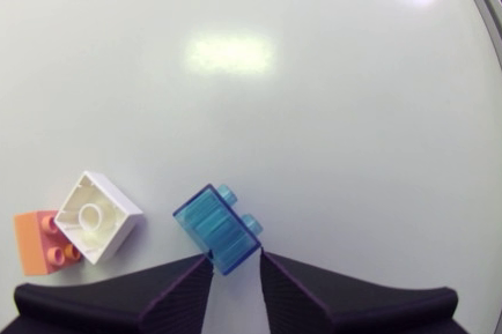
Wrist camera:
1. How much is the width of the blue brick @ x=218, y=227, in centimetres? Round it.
About 2 centimetres.
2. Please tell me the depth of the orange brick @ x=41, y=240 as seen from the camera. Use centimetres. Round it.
About 10 centimetres.
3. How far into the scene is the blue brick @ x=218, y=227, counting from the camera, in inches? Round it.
About 4 inches.
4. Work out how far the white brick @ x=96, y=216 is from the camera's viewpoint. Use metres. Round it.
About 0.11 metres.
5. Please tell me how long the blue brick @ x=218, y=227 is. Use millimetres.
About 31 millimetres.
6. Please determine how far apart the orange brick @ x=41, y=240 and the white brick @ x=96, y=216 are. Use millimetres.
About 32 millimetres.
